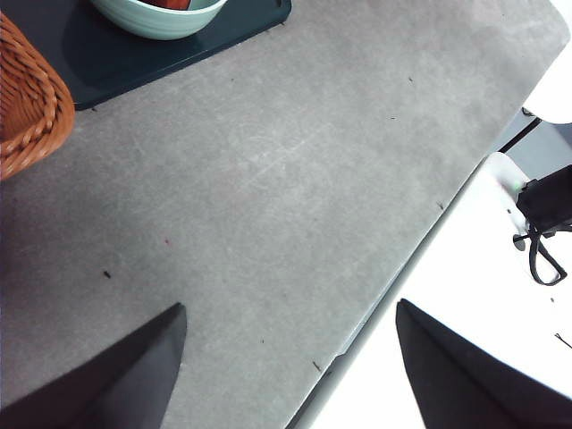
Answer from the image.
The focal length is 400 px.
**Question:** How much approach distance remains between the fingertips and the bowl at 156,22?
**Answer:** Roughly 21.5 cm.

**Question:** As the gripper's camera sees it, which way, up or down, to aim at the bowl at 156,22?
**Answer:** Up.

**Question:** Could you tell me how far to the left or right the bowl at 156,22 is from the fingers?
**Answer:** Left by 9.8 cm.

